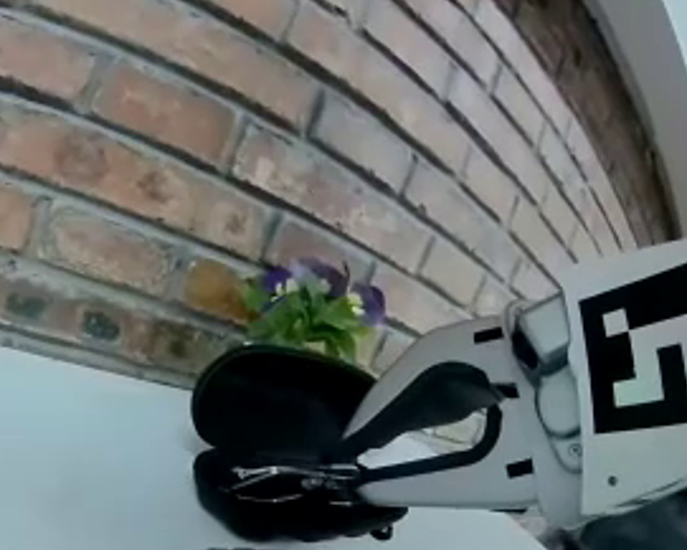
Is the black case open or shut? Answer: The black case is open.
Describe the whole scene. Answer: A black case sits on a pale, smooth surface, with a light-coloured gripper reaching in from the right. Behind it are purple and white flowers with green leaves. A wall of reddish-brown bricks fills the background.
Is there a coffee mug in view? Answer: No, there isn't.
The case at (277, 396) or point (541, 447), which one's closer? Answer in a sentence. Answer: Point (541, 447) is nearer the lens.
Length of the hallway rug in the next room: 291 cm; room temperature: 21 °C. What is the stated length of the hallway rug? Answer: 291 cm
